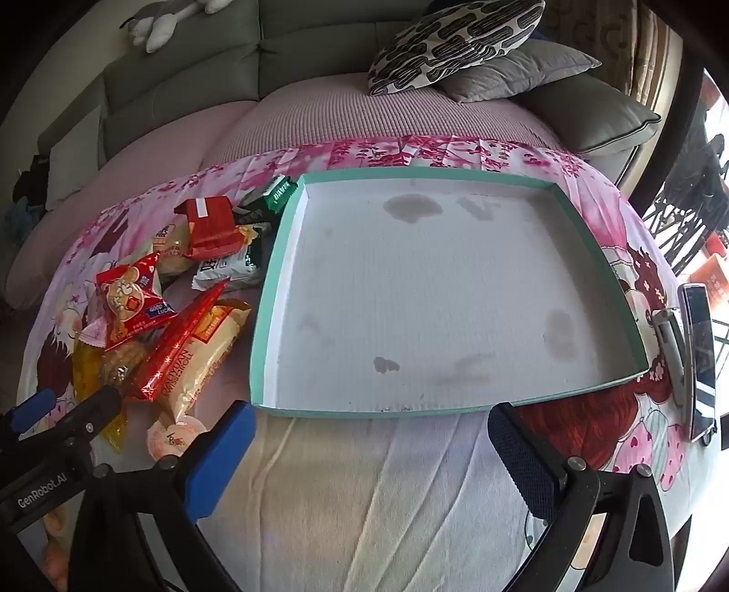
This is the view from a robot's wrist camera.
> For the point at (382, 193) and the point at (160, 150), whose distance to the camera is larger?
The point at (160, 150)
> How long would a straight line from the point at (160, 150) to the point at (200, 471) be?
Approx. 818 mm
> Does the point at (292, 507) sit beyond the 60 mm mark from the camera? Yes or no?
Yes
